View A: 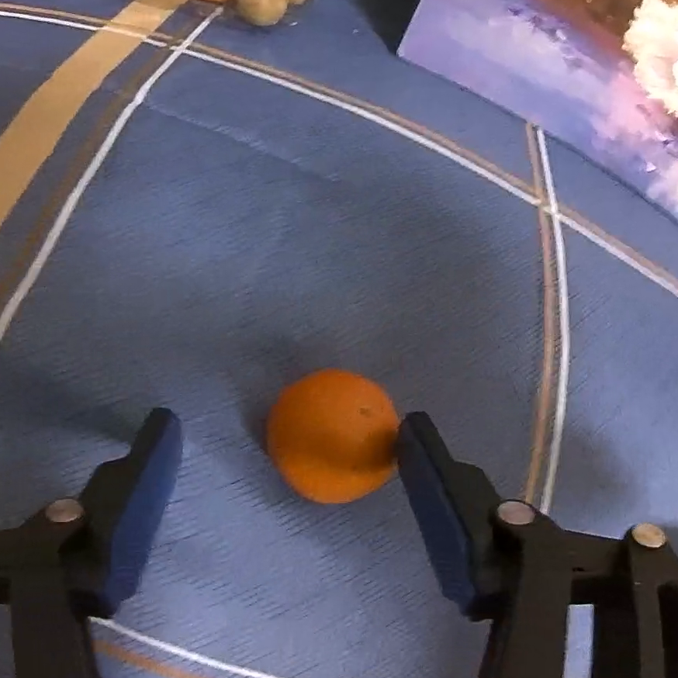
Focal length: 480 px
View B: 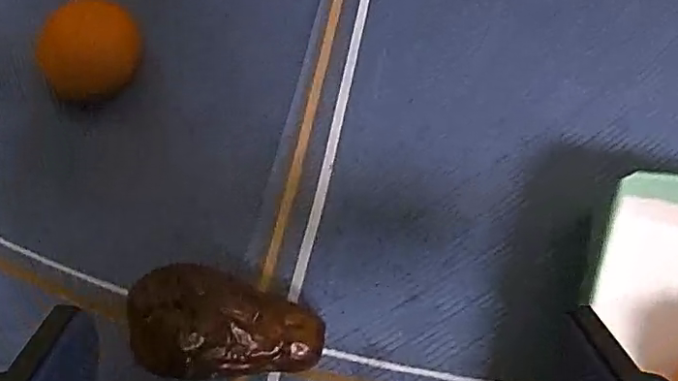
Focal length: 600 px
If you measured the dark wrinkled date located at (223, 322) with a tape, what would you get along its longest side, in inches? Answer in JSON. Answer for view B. {"estimate_in": 2.1}
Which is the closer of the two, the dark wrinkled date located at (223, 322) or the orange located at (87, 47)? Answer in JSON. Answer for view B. {"estimate": "dark wrinkled date"}
